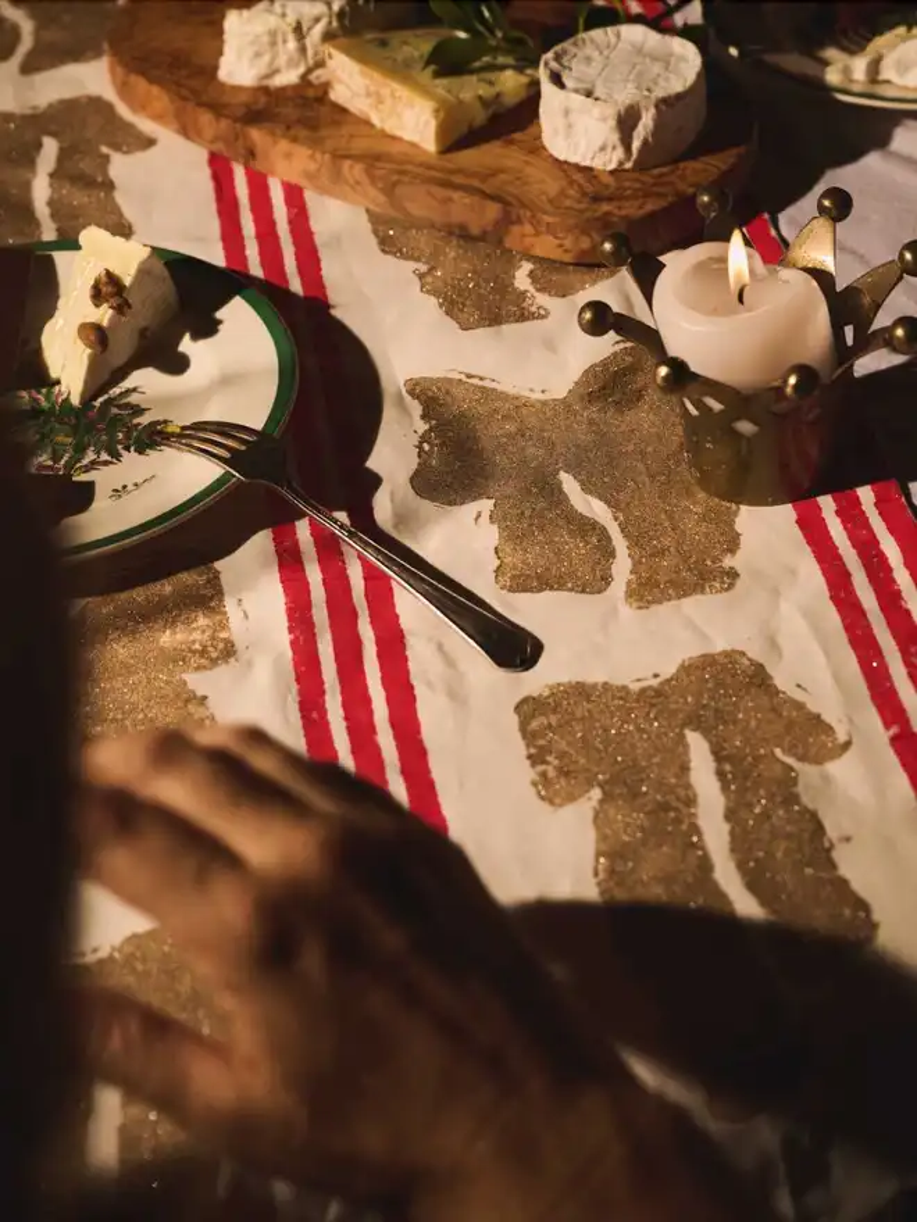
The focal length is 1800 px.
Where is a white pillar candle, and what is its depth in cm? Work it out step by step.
Pixel: (742, 322)
Edges: (655, 290), (834, 347)
Apparent size = √((834 - 655)² + (347 - 290)²) = 188 px
Real size ≈ 6.8 cm
Depth = focal length × real size / apparent size = 1800 × 6.8 / 188 = 65.1 cm
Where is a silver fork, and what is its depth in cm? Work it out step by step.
Pixel: (406, 574)
Edges: (167, 427), (537, 660)
Apparent size = √((537 - 167)² + (660 - 427)²) = 437 px
Real size ≈ 16.5 cm
Depth = focal length × real size / apparent size = 1800 × 16.5 / 437 = 68.0 cm
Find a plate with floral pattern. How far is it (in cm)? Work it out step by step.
Pixel: (153, 395)
Edges: (61, 531), (259, 292)
Apparent size = √((259 - 61)² + (531 - 292)²) = 310 px
Real size ≈ 12.7 cm
Depth = focal length × real size / apparent size = 1800 × 12.7 / 310 = 73.7 cm
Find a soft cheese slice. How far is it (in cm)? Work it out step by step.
Pixel: (416, 89)
Edges: (327, 70), (513, 106)
Apparent size = √((513 - 327)² + (106 - 70)²) = 189 px
Real size ≈ 9.0 cm
Depth = focal length × real size / apparent size = 1800 × 9.0 / 189 = 85.7 cm
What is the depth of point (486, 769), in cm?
63.5
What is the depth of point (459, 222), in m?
0.821
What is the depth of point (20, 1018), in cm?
43.8
